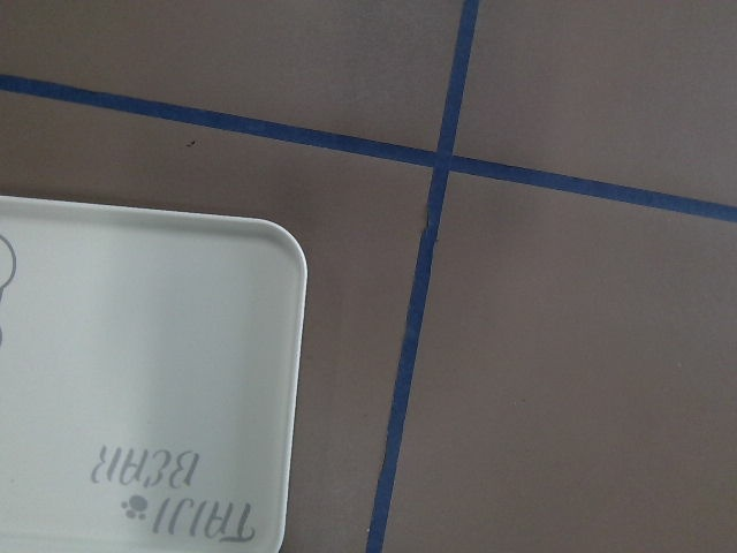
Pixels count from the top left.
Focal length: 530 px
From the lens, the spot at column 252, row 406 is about 340 millimetres away.
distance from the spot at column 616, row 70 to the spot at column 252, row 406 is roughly 321 millimetres
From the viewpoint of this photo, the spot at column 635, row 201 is 350 millimetres away.
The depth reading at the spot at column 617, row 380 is 350 millimetres.
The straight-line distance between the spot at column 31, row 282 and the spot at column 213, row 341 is 120 millimetres.
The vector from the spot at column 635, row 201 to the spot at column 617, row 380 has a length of 119 millimetres.
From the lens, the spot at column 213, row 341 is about 339 millimetres away.
